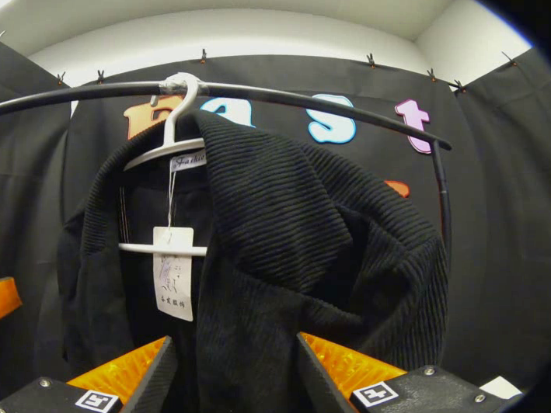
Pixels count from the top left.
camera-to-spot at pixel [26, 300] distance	50.3 centimetres
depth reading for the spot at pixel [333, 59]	104.9 centimetres
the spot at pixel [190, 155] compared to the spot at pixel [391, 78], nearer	the spot at pixel [190, 155]
